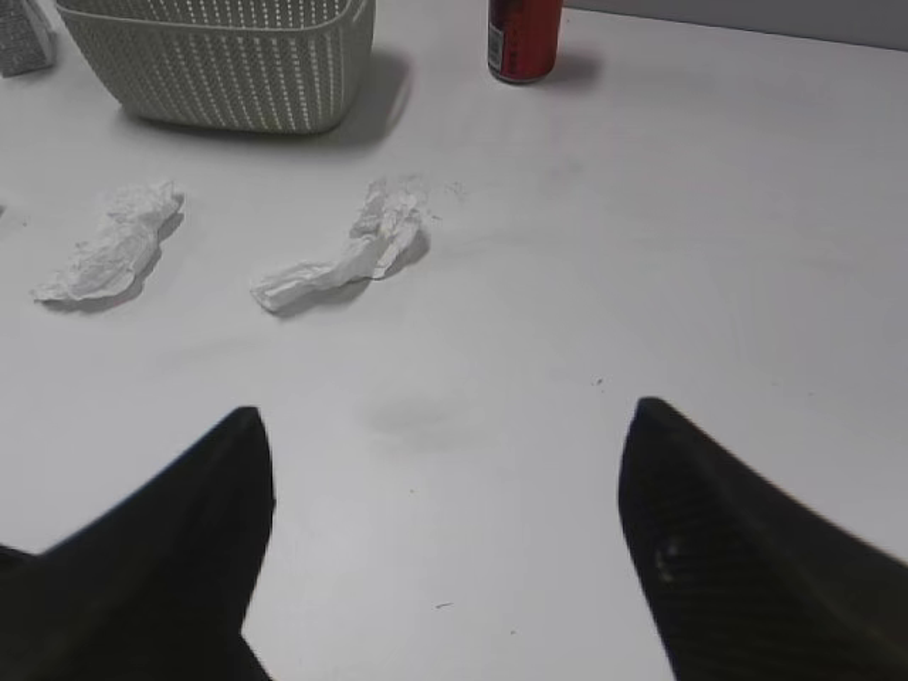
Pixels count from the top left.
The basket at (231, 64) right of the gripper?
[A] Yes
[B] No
B
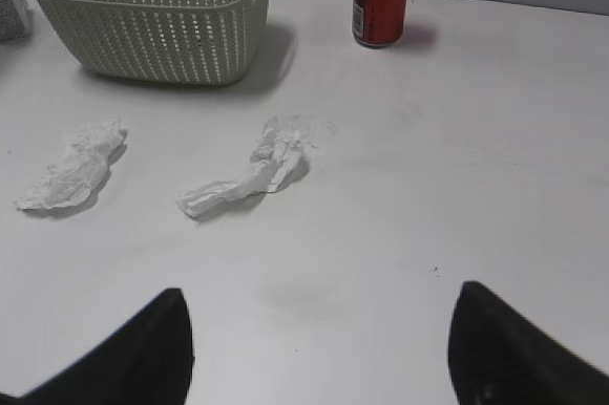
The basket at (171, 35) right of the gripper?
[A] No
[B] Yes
A
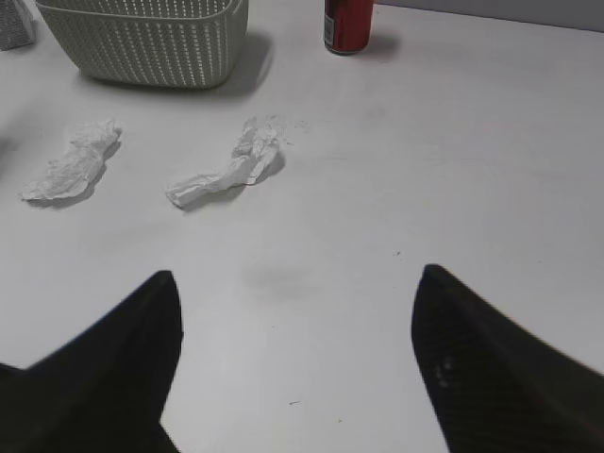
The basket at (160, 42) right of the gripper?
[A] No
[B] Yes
A
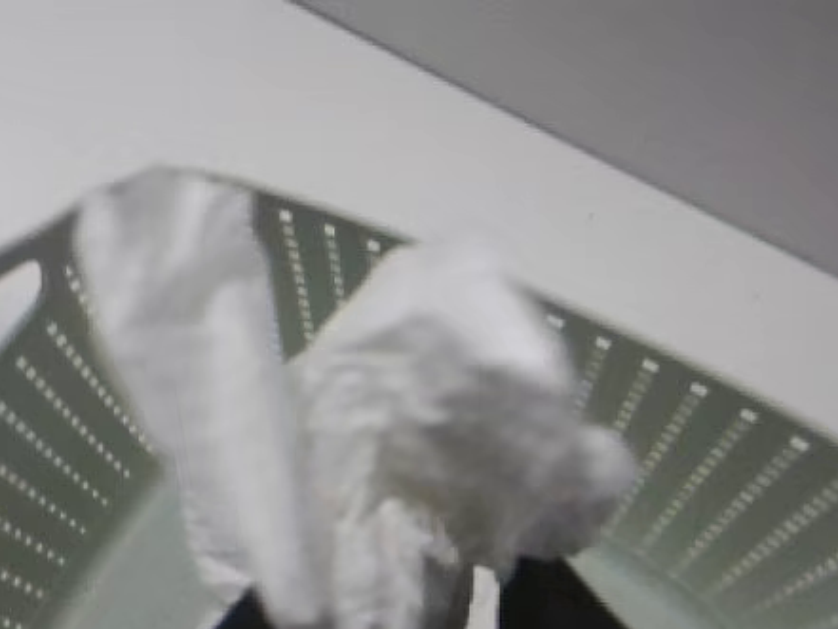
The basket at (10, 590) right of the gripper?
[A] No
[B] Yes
A
